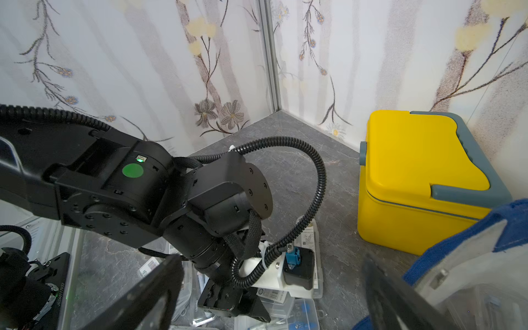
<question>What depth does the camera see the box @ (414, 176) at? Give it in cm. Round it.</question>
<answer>Looking through the camera, the box @ (414, 176) is about 27 cm away.</answer>
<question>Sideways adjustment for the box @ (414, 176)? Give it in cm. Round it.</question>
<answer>In the left-right direction, the box @ (414, 176) is displaced from the claw by 21 cm to the right.</answer>
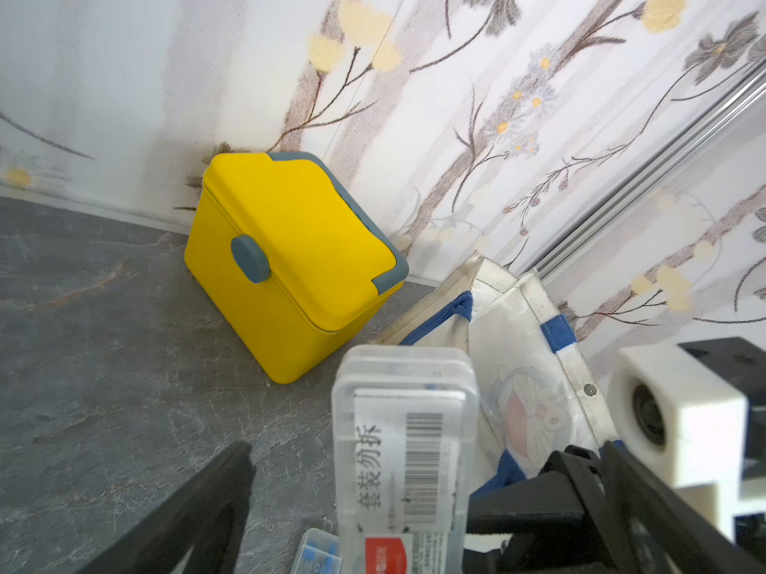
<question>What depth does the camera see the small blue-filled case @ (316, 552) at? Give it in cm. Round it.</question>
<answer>Looking through the camera, the small blue-filled case @ (316, 552) is about 32 cm away.</answer>
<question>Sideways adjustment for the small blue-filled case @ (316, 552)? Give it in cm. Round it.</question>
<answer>In the left-right direction, the small blue-filled case @ (316, 552) is displaced from the claw by 10 cm to the left.</answer>
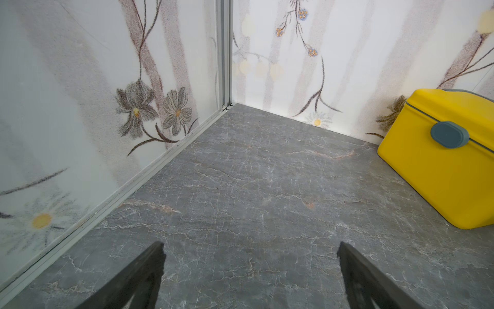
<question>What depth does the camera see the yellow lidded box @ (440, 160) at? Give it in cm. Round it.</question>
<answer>Looking through the camera, the yellow lidded box @ (440, 160) is about 30 cm away.</answer>
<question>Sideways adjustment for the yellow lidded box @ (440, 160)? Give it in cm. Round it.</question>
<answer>In the left-right direction, the yellow lidded box @ (440, 160) is displaced from the claw by 33 cm to the right.</answer>
